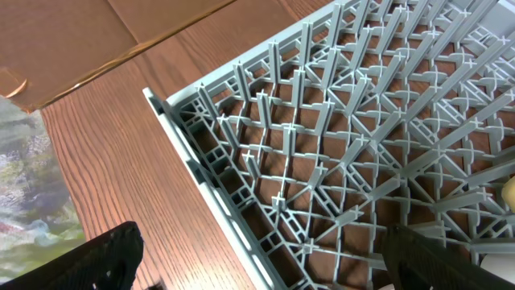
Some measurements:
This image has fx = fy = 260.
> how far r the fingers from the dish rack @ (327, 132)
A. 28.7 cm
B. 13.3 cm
A.
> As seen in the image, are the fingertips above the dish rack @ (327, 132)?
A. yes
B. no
B.
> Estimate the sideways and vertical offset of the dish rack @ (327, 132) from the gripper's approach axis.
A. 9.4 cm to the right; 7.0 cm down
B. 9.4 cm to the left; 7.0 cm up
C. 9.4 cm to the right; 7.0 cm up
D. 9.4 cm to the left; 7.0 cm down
A.
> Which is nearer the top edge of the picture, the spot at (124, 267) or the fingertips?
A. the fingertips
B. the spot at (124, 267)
A.
